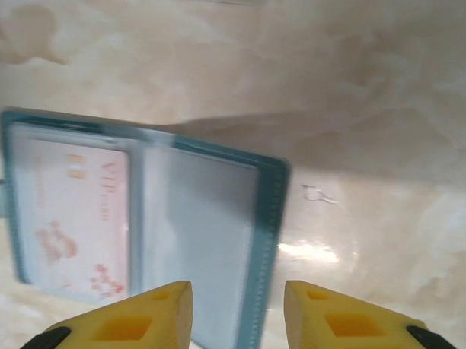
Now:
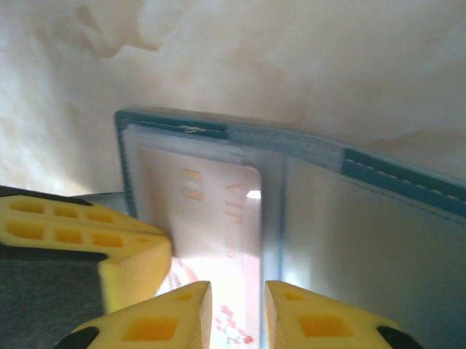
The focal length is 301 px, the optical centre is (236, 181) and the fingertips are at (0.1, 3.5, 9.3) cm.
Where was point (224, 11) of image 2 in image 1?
[122, 46]
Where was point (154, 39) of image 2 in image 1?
[63, 56]
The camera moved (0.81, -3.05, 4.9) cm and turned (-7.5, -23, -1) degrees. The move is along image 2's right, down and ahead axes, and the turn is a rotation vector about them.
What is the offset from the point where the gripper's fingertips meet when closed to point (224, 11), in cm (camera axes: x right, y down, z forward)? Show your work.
In image 1: (122, 46)
Lens distortion: small
Without the rotation = (122, 46) rotated by (7.5, 23, 1) degrees = (247, 5)
Disparity in x = 247 - 224 = 23 px
Pixels from centre = 247 - 236 = 11 px
Depth = (focal length · move right - pixels from centre · move ahead) / disparity = (301 · 0.81 - 11 · 4.9) / 23 = (243.81 - 53.9) / 23 = 189.91 / 23 = 8.3 cm
Right of the camera ≈ -0.4 cm
Down from the camera ≈ -4.8 cm
From the fingertips = (right, down, depth) - fingertips = (-0.4, -4.8, 8.3) - (0.1, 3.5, 9.3) = (-0.5, -8.3, -1.0) cm
Between the fingers? no
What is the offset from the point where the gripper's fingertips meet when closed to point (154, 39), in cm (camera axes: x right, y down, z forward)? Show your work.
In image 1: (63, 56)
Lens distortion: small
Without the rotation = (63, 56) rotated by (7.5, 23, 1) degrees = (196, 25)
Disparity in x = 196 - 154 = 42 px
Pixels from centre = 196 - 236 = -40 px
Depth = (focal length · move right - pixels from centre · move ahead) / disparity = (301 · 0.81 - (-40) · 4.9) / 42 = (243.81 - (-196)) / 42 = 439.81 / 42 = 10.5 cm
Right of the camera = (x - centre x) · depth / focal length = (154 - 236) · 10.5 / 301 = -2.9 cm
Down from the camera = (y - centre y) · depth / focal length = (39 - 181) · 10.5 / 301 = -5.0 cm
From the fingertips = (right, down, depth) - fingertips = (-2.9, -5.0, 10.5) - (0.1, 3.5, 9.3) = (-3.0, -8.5, 1.2) cm
Between the fingers? no
